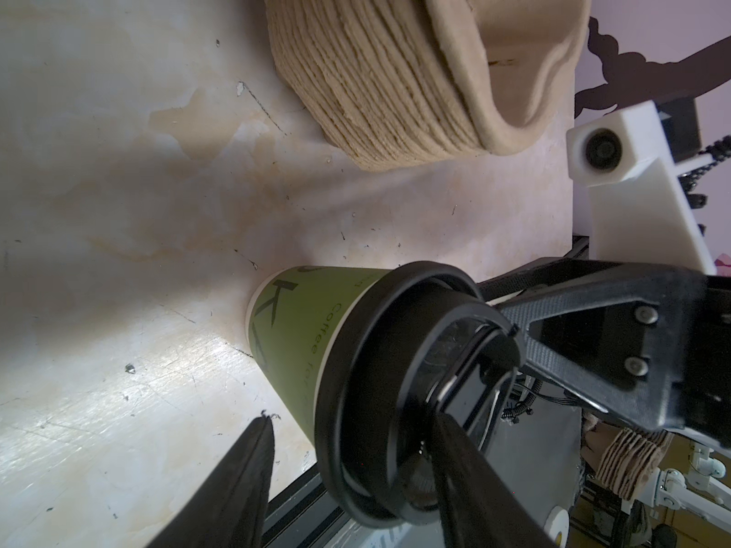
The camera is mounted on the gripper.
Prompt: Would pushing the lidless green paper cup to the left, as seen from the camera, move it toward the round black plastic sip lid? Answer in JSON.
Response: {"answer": "no"}

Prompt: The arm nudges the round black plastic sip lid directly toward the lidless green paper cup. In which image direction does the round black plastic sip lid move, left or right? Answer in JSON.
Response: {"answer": "left"}

